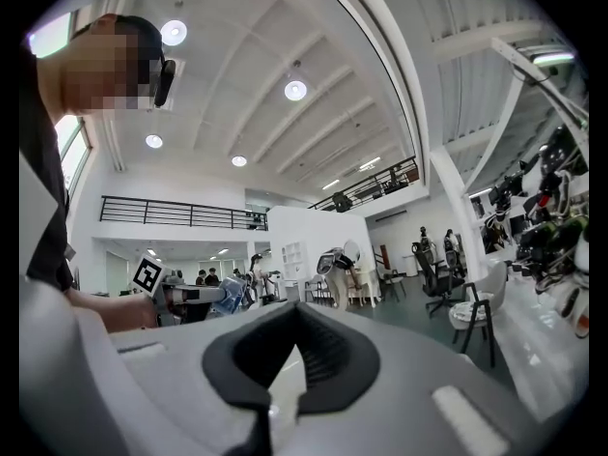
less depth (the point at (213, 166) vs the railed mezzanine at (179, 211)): the railed mezzanine at (179, 211)
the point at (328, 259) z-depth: 2.74 metres
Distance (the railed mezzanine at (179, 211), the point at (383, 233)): 7.65 metres
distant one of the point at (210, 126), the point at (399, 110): the point at (210, 126)
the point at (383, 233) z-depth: 5.28 metres
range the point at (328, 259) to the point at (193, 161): 6.44 metres
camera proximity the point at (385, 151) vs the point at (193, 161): the point at (193, 161)
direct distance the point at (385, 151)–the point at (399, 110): 3.42 metres
